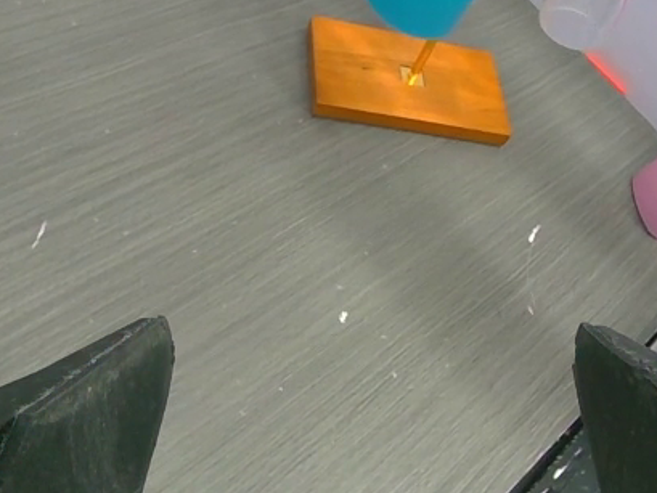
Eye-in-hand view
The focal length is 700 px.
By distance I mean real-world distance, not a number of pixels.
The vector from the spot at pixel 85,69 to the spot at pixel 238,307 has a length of two hundred fifty-nine millimetres.
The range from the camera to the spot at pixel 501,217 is six hundred eighty-four millimetres.
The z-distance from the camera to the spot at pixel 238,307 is five hundred fifty-five millimetres.
